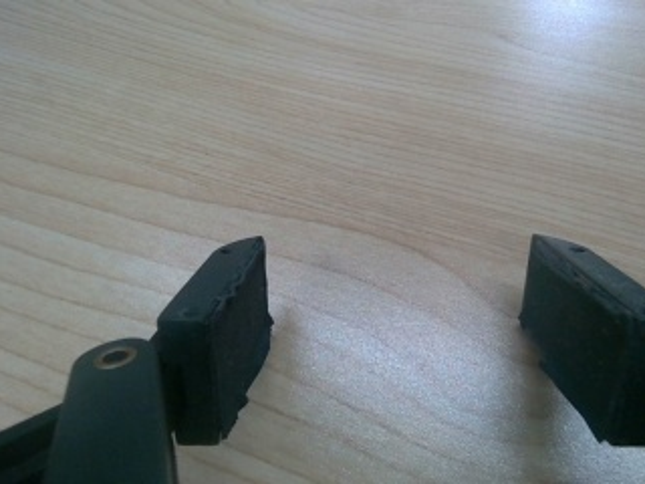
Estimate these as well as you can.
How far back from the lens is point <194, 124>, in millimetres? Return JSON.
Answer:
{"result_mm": 154}
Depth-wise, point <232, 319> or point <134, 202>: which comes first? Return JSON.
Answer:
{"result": "point <232, 319>"}
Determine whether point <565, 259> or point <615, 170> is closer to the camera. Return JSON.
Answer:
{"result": "point <565, 259>"}
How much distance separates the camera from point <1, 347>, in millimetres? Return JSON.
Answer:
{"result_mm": 120}
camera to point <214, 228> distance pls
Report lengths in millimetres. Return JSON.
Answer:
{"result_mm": 131}
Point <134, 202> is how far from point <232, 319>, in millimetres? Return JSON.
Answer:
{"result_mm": 82}
